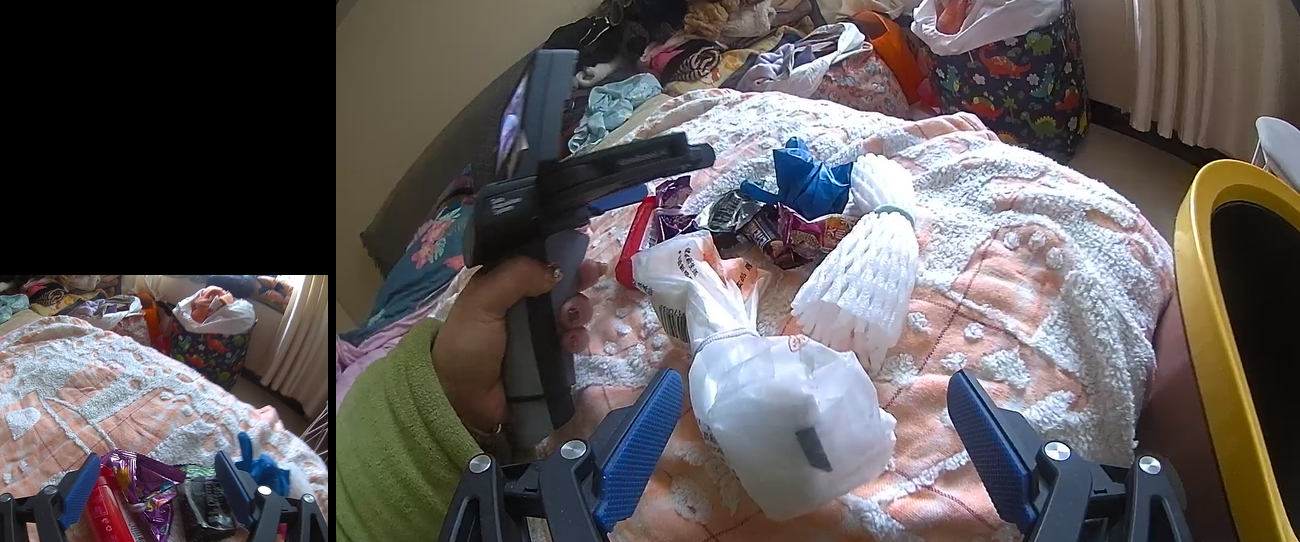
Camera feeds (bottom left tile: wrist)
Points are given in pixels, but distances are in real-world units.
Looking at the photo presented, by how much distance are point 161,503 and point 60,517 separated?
0.083 metres

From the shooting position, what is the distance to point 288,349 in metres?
0.885

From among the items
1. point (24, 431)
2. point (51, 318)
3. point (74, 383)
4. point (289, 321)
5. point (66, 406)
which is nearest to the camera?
point (24, 431)

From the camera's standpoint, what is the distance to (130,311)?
102.1 centimetres

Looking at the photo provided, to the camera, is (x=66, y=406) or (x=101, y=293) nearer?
(x=66, y=406)

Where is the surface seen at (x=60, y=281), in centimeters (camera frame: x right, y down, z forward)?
(-77.5, -98.1, 87.5)

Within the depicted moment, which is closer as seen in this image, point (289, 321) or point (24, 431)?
point (24, 431)

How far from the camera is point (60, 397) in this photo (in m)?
0.198

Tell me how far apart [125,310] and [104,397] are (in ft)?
3.475

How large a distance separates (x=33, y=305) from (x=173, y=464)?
1385 millimetres

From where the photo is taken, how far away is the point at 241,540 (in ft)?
0.373

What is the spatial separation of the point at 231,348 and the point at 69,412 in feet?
3.054

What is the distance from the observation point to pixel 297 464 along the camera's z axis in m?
0.190

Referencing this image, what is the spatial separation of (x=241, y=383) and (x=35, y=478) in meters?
1.376

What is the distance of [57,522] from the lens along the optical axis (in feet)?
0.152

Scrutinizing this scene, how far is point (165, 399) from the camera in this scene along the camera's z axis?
0.214 meters

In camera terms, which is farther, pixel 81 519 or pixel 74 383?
pixel 74 383

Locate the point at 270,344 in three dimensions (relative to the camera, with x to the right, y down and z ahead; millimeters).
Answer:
(781, -465, 1026)

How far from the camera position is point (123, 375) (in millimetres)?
238

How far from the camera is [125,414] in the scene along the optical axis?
0.622 ft

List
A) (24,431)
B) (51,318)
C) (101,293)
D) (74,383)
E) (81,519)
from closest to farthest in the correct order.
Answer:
(81,519), (24,431), (74,383), (51,318), (101,293)

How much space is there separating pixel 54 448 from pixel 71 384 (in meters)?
0.107

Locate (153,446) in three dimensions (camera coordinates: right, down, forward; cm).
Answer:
(-1.0, 3.7, 16.5)
